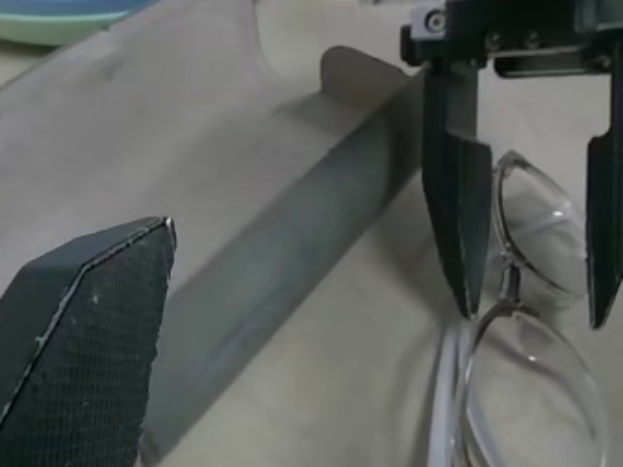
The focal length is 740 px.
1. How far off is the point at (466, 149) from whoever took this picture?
20.5 centimeters.
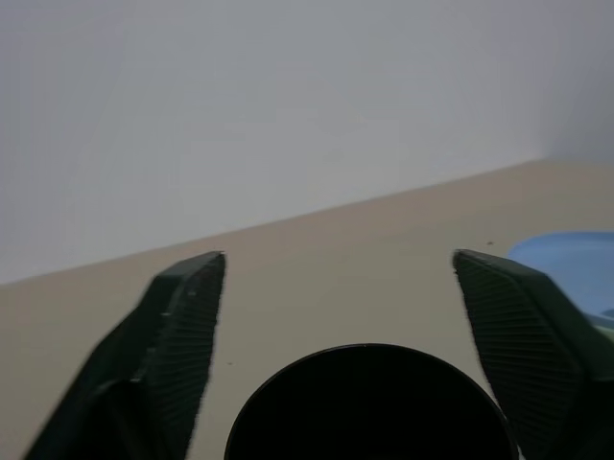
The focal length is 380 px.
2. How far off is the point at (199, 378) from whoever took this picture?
8.0 centimeters.
